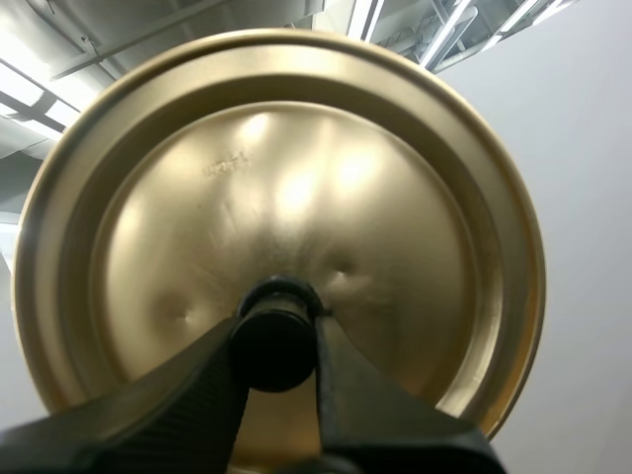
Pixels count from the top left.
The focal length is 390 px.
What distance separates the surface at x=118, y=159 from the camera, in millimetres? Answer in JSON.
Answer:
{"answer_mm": 145}
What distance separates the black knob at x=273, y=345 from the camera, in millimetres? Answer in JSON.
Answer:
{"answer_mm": 108}
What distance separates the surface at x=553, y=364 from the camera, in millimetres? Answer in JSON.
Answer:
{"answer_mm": 462}
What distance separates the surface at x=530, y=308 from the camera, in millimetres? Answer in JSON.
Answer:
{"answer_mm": 146}
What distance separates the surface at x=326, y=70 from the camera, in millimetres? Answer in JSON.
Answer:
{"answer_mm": 143}
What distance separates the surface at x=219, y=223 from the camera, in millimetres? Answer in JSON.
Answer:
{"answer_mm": 150}
